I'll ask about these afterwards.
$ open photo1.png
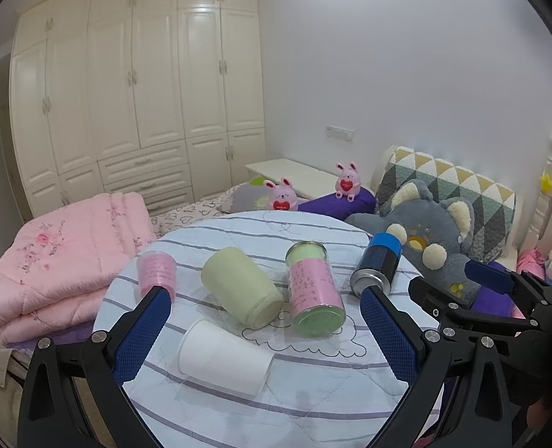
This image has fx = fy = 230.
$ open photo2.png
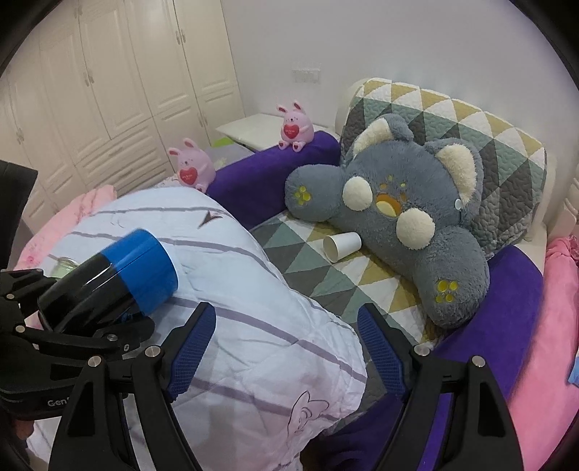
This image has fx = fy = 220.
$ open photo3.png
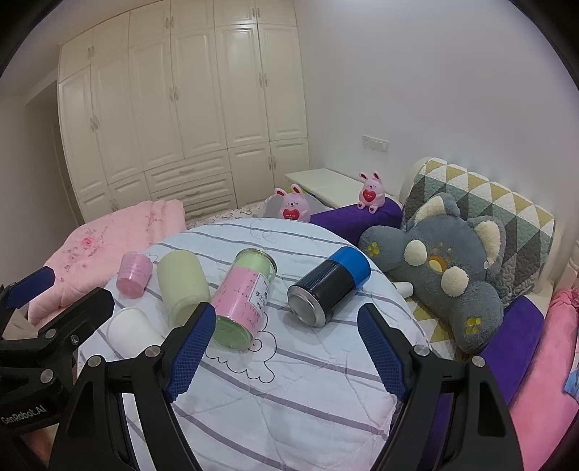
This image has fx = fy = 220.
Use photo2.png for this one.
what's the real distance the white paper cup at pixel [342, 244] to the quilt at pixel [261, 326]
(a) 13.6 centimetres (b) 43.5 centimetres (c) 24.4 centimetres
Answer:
b
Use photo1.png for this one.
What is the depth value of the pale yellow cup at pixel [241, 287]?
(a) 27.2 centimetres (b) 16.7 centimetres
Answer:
a
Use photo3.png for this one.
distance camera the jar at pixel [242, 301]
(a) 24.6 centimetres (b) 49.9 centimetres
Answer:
a
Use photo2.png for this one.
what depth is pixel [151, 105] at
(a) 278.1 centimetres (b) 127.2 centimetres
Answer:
b
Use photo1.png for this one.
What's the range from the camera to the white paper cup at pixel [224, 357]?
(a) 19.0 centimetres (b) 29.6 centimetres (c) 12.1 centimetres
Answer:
a
